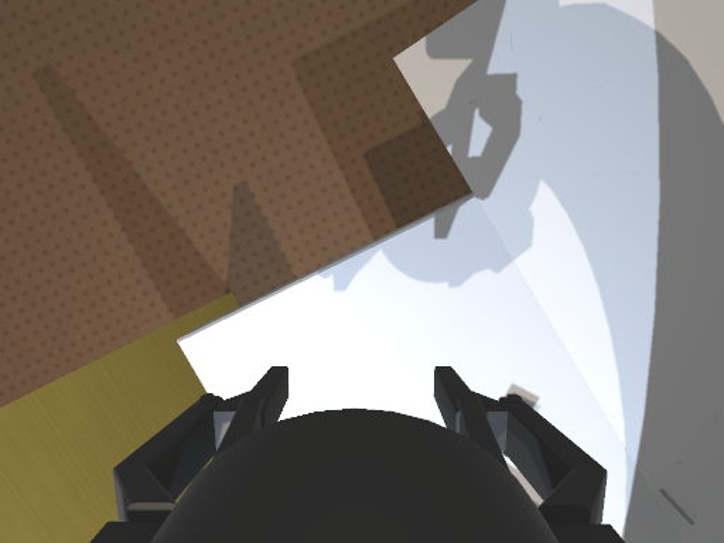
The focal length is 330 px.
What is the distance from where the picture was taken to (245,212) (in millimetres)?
921

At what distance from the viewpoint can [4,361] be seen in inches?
37.09

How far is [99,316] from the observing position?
93.8cm

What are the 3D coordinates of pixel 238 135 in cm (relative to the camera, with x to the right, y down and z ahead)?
(-34.0, -37.5, 89.6)

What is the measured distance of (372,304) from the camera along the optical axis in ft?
0.717

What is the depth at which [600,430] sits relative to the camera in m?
0.236

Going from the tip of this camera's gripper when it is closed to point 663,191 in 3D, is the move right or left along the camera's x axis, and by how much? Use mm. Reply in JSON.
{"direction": "right", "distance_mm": 202}

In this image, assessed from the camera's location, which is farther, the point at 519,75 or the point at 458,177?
the point at 458,177

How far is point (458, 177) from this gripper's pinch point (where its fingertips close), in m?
0.897

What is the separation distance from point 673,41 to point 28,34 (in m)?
1.325

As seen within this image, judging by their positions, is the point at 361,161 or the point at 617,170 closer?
the point at 617,170

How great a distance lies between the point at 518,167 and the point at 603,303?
11.1 centimetres

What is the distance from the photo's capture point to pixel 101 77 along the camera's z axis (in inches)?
34.05

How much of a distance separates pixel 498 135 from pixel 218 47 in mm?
956

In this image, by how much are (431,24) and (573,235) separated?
927 millimetres

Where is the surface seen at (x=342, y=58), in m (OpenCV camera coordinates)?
(-0.052, -0.577, 0.884)

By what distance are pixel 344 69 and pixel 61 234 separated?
2.968ft

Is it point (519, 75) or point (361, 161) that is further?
point (361, 161)

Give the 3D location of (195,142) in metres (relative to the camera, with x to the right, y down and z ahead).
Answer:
(-0.455, -0.355, 0.894)

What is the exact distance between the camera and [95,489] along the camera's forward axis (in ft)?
1.193

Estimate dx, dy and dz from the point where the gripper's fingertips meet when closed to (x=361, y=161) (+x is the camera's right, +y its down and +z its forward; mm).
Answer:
(-2, -357, 776)

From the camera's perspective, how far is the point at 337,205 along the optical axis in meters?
0.930

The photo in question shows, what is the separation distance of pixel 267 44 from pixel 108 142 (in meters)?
0.506

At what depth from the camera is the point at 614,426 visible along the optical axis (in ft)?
0.775
